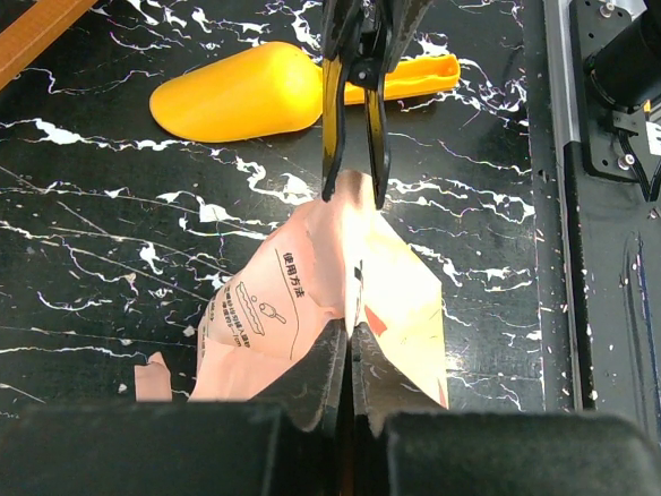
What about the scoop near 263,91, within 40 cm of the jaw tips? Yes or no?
Yes.

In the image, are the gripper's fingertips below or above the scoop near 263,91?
Below.

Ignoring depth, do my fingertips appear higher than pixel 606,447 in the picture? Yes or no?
Yes.

